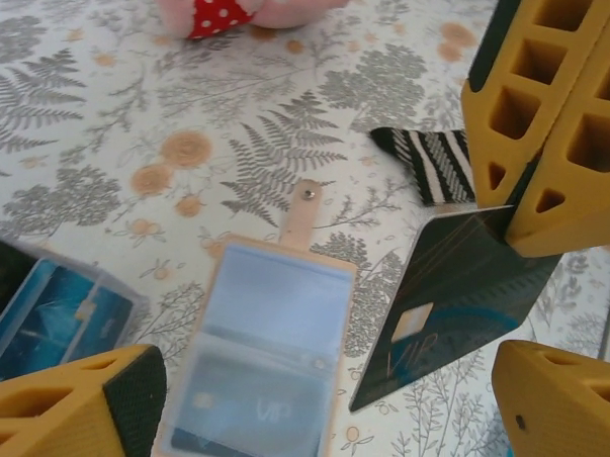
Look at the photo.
Q1. If the camera pans left, will the dark credit card at (455, 295) drift toward the middle of the frame?
A. no B. yes
A1. A

Q2. Suppose two copies of the dark credit card at (455, 295) slid sideways at the same speed in opposite directions. Which way, right or left, is the one that exits the photo last going?
A. right B. left
A2. B

